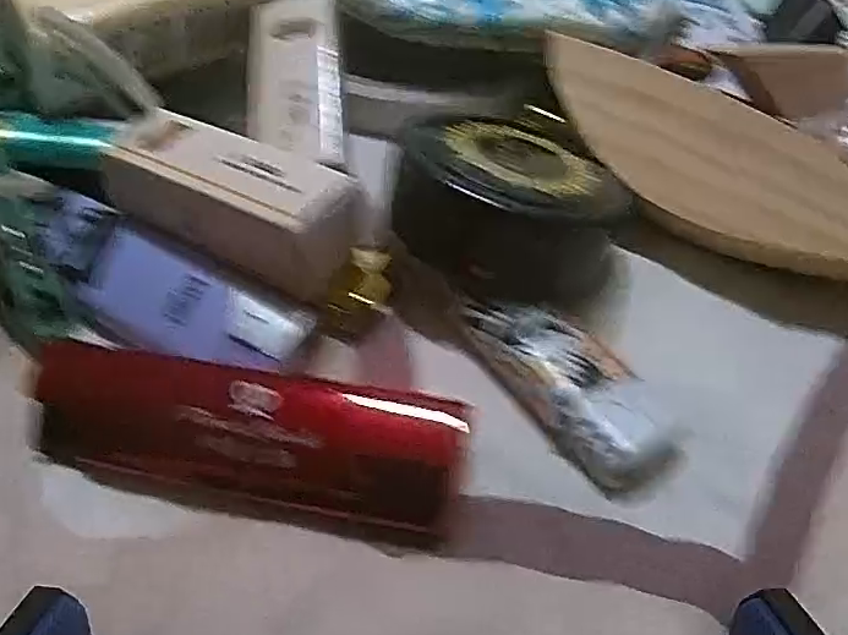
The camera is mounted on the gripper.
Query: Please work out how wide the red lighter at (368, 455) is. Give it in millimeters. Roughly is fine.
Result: 21 mm
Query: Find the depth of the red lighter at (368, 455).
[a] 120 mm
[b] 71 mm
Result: a
